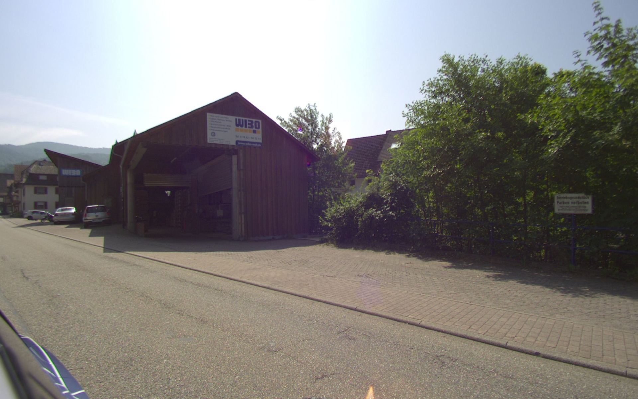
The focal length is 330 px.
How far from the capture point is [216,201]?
32310mm

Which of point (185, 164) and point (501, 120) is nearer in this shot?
point (501, 120)

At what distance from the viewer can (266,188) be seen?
18.6 m

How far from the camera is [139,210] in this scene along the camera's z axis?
3294cm

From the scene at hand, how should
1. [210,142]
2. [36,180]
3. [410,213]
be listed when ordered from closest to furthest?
[410,213] → [210,142] → [36,180]

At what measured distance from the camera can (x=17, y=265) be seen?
8571 millimetres

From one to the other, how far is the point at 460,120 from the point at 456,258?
13.5ft

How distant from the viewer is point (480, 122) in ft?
31.5

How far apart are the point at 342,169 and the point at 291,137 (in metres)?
5.15

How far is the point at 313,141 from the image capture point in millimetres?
21848

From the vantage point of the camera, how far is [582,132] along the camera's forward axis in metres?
7.28

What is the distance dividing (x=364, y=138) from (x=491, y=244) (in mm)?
35015

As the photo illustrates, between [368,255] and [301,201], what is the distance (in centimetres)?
886

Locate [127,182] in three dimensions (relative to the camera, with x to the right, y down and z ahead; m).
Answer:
(-12.45, -1.06, 22.15)

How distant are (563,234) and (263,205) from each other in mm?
13332

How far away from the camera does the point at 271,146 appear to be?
18.9 meters

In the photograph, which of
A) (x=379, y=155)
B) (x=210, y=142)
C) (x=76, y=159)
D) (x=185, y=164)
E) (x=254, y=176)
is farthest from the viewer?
(x=379, y=155)

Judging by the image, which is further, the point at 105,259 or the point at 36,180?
the point at 36,180

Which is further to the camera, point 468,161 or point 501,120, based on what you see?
point 468,161

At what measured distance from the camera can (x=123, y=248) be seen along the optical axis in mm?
12496

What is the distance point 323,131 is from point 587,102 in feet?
51.3

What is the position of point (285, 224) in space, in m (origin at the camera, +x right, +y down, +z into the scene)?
(-1.65, 1.49, 19.09)

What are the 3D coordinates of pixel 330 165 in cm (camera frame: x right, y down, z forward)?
(102, -203, 2085)
